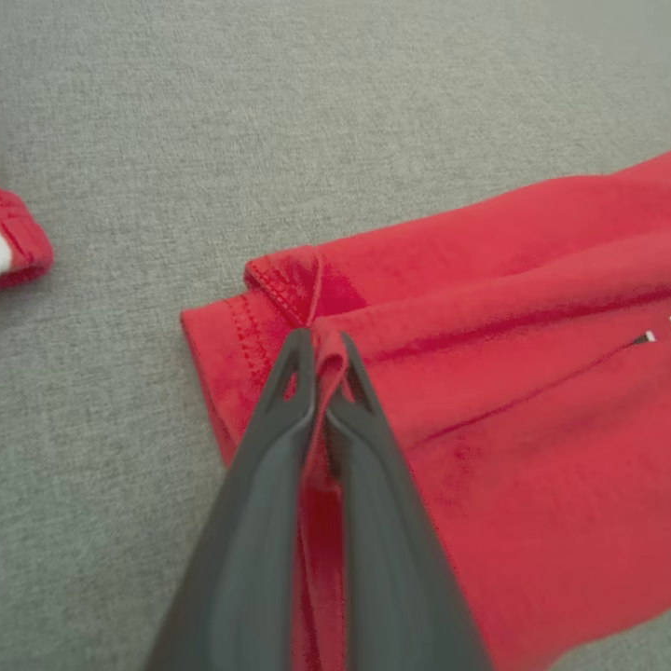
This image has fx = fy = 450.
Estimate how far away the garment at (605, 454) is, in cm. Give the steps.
True size ≈ 14.9 cm
Edges: (517, 190), (659, 613)
Size in pixels = sqrt((659 - 517)^2 + (613 - 190)^2) = 446 px
Depth = focal length * true size / size in pixels = 450 * 14.9 / 446 = 15.0 cm
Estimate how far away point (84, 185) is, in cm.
15.1
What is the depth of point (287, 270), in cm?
14.0
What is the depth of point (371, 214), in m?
0.17
